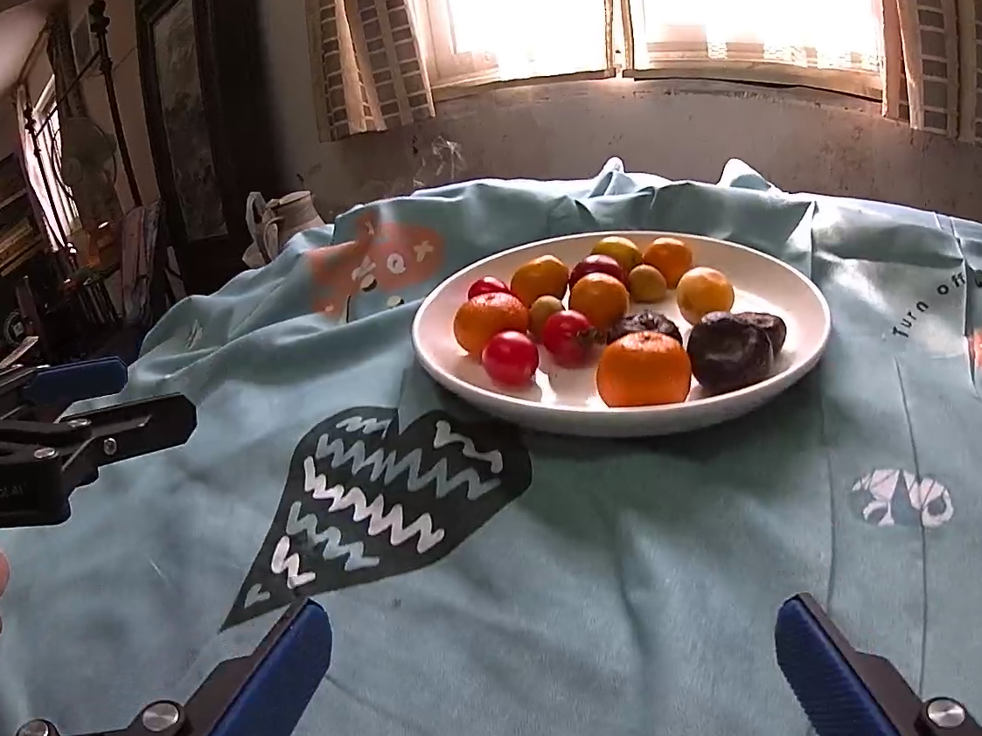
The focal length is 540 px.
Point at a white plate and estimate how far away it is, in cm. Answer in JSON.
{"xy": [802, 305], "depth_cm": 31.1}
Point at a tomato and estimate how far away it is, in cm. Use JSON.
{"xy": [510, 357], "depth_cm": 28.5}
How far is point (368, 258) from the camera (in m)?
0.420
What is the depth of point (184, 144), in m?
1.224
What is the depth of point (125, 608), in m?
0.204
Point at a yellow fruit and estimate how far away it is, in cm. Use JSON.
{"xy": [704, 289], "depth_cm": 32.7}
